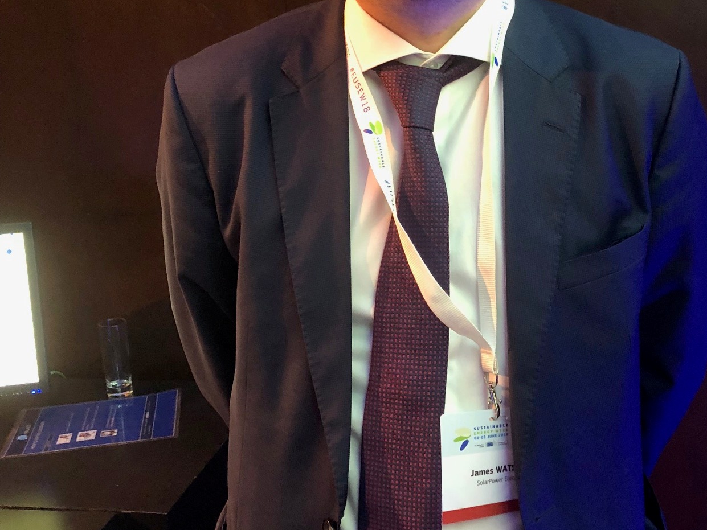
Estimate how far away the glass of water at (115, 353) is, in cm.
185.5
